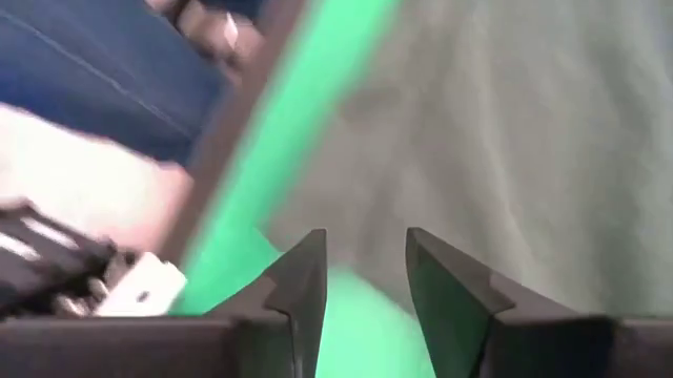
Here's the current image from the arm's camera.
**Question:** How much extra depth does the spot at pixel (x=22, y=248) have over the spot at pixel (x=617, y=106)? Use a full sentence.
**Answer:** Along the optical axis, the spot at pixel (x=22, y=248) is offset behind the spot at pixel (x=617, y=106) by 107 millimeters.

**Question:** Depth estimate for the spot at pixel (x=521, y=202), please. Use a full sentence.
**Answer:** The spot at pixel (x=521, y=202) appears at a camera distance of 184 millimeters.

**Question:** Say whether the spot at pixel (x=347, y=243) sits closer to the lens than the spot at pixel (x=83, y=242) does. True or false?
**Answer:** True.

**Question:** How far is the spot at pixel (x=290, y=205) to the spot at pixel (x=353, y=203)? Use a full sentence.
**Answer:** distance from the spot at pixel (x=290, y=205) to the spot at pixel (x=353, y=203) is roughly 34 millimeters

